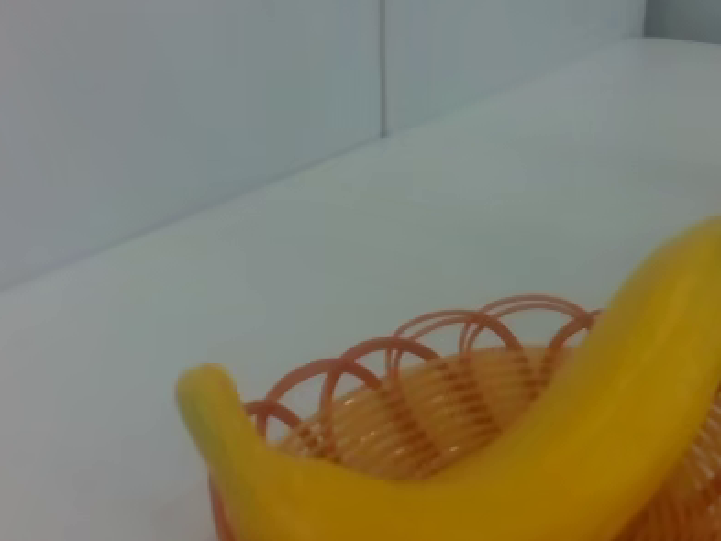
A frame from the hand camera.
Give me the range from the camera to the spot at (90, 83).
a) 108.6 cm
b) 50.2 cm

b

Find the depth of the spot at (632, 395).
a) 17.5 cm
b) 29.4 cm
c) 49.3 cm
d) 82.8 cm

b

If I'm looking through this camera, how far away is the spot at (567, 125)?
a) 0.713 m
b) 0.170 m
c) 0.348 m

a

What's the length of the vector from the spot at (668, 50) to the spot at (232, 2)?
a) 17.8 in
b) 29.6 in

a

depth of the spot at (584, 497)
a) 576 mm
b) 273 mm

b

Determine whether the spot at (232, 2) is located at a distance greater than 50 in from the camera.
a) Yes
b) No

b

